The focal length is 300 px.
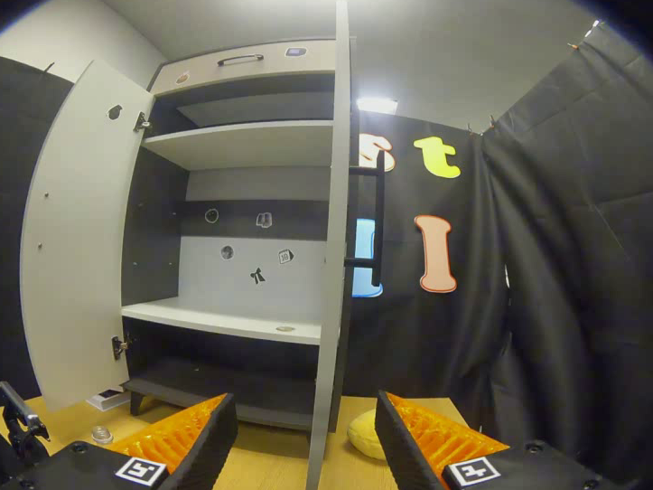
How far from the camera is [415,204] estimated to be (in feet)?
3.495

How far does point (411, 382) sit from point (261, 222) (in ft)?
2.756

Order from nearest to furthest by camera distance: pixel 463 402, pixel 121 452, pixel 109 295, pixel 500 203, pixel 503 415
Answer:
pixel 121 452
pixel 109 295
pixel 503 415
pixel 463 402
pixel 500 203

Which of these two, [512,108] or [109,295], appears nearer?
[109,295]

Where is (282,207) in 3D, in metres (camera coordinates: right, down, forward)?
(-0.132, -0.130, 0.856)

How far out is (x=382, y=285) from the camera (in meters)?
0.959

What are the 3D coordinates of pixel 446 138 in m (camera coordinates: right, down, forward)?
(0.586, -0.598, 1.242)

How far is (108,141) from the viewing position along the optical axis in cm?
47.8

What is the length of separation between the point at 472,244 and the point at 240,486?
115.7 centimetres

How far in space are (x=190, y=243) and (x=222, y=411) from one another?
0.855m

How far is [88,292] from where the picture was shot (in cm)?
45.1

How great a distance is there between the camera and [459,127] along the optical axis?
1.366m

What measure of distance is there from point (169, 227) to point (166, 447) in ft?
2.778

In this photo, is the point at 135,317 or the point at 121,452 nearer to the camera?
the point at 121,452

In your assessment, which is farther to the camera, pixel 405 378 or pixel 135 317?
pixel 405 378

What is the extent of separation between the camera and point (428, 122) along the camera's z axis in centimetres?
127.9

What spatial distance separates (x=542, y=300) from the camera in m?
0.756

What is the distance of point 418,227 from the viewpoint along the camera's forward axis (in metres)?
1.031

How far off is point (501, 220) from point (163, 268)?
128.7 cm

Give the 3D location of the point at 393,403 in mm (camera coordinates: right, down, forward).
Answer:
(37, 92, 125)

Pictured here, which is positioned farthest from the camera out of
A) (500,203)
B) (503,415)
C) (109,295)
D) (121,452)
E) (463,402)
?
(500,203)

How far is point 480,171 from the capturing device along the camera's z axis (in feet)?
3.871

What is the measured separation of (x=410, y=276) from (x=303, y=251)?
397mm
